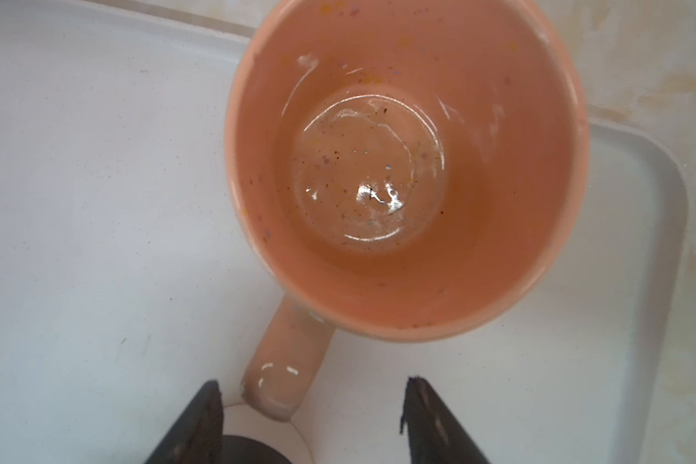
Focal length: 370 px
What's the move from fingertips to the peach-orange cup at (402, 143), per gripper axis? No need to be exact. 0.04 m right; 0.03 m up; 0.10 m forward
How far left/right must the TCP travel to sit in line with the pale tray at (9, 219)? No need to be exact. 0.16 m left
I need the approach-axis distance from the fingertips to the pale tray at (9, 219). No need to be exact. 0.10 m
